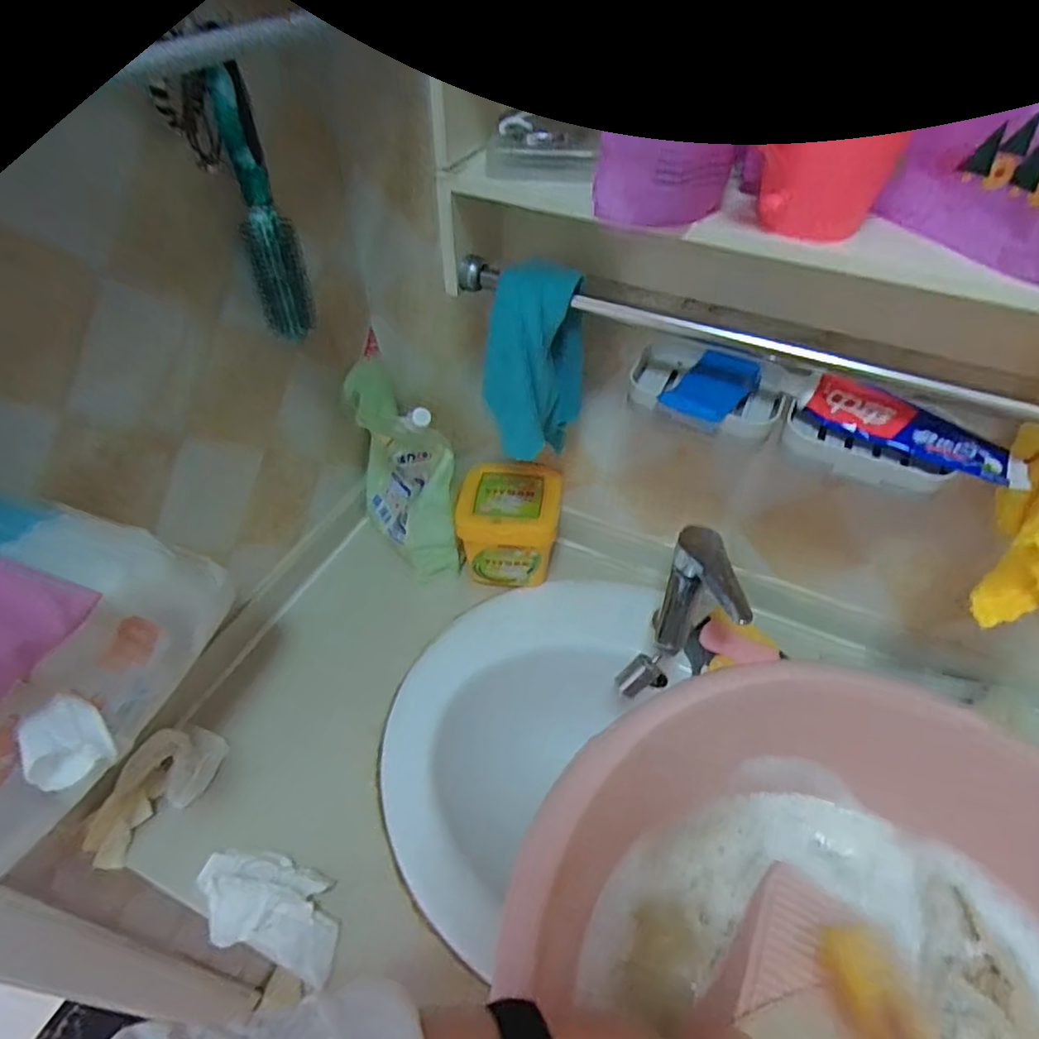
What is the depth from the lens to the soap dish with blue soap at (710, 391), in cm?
53.5
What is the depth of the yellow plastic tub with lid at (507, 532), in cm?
76.1
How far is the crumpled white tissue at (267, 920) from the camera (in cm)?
51.8
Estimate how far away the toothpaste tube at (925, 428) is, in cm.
47.7
